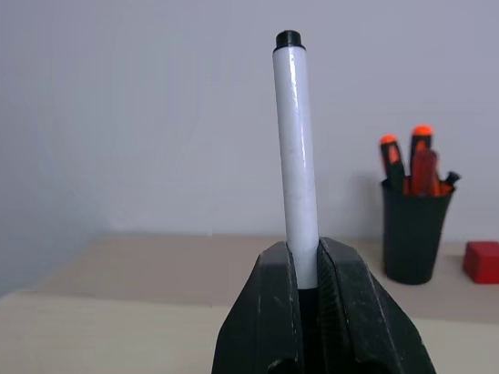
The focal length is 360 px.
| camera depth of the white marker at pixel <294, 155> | 3.7 in |
